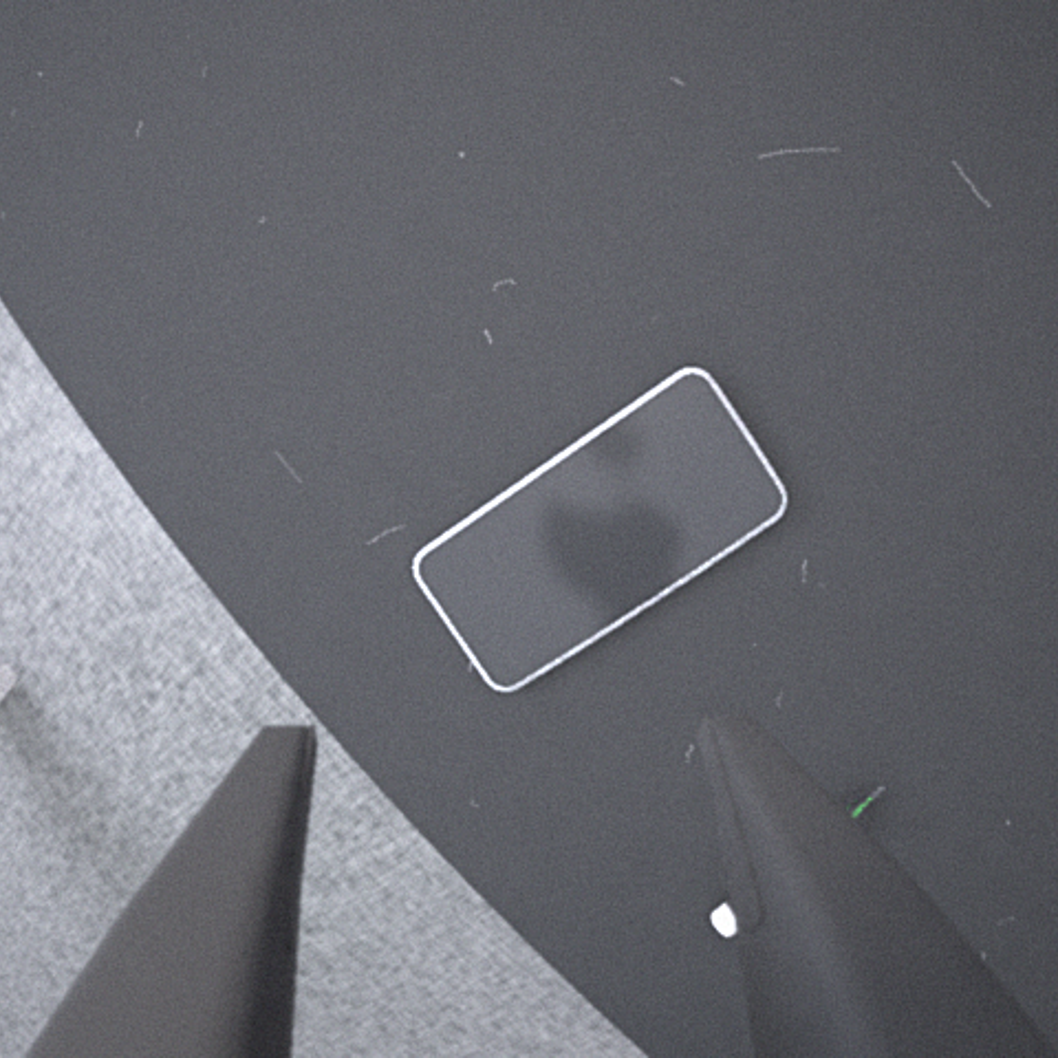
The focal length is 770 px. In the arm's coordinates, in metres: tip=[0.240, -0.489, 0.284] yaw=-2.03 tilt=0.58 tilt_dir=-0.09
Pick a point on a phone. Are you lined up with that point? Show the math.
Phone: at (602, 530)
Spot straight below the gripper: (580, 540)
Gap right in the image: about 0.009 m
Gap up in the image: about 0.004 m
Image right, in the arm's axes = (cos(yaw), sin(yaw)) = (cos(-2.03), sin(-2.03)) = (-0.443, -0.896)
Image up, in the arm's axes = (-sin(yaw), cos(yaw)) = (0.896, -0.443)
Move = gap right * image right + gap up * image up = 0.009 * (-0.443, -0.896) + 0.004 * (0.896, -0.443) = (0.000, -0.010) m
New position = tip + move = (0.240, -0.489) + (0.000, -0.010) = (0.240, -0.499) m
Distance to move = sqrt(0.000^2 + (-0.010)^2) = 0.010 m
Lined up (within 0.02 m)? 0.010 < 0.02, so yes
